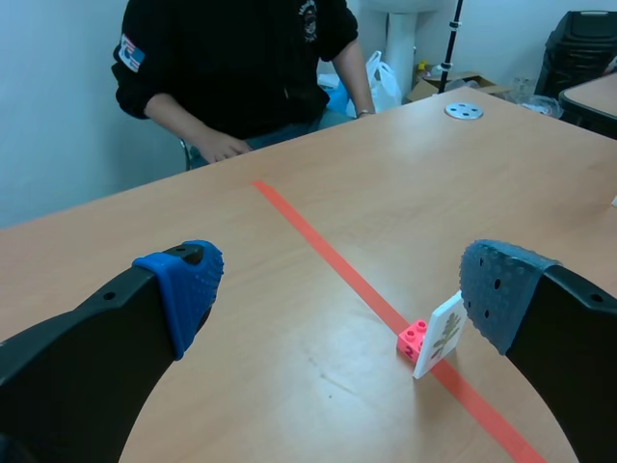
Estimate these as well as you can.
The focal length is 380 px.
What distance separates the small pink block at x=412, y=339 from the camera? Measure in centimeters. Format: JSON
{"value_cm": 35.2}
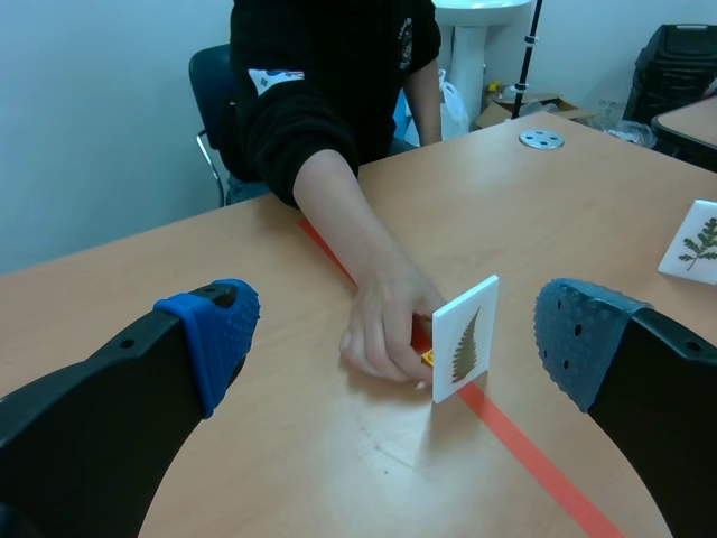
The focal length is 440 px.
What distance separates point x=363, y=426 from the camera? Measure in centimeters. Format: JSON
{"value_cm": 36.2}
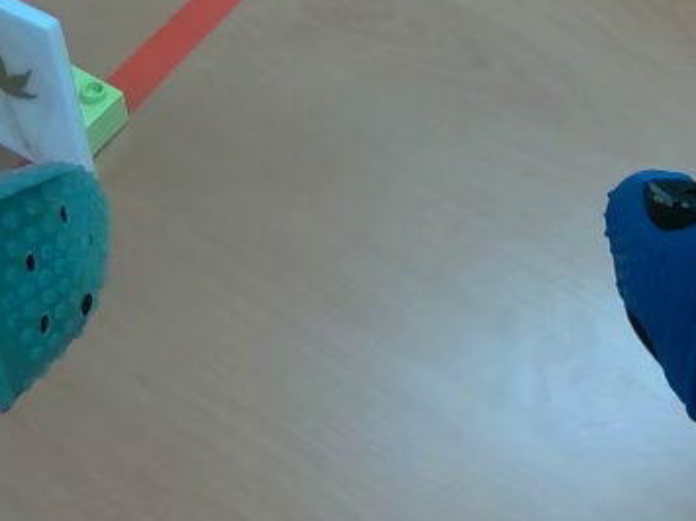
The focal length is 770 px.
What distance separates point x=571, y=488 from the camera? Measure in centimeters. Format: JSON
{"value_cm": 28.4}
